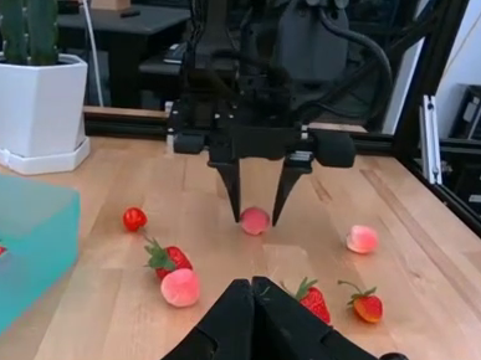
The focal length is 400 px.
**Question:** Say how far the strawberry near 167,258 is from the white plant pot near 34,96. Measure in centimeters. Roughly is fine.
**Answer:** About 28 centimeters, straight-line.

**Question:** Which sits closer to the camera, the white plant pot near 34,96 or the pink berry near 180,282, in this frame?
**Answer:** The pink berry is closest.

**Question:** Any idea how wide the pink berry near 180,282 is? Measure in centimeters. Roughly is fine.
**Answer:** 3 centimeters

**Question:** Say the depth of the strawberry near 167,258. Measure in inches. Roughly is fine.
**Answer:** About 15 inches.

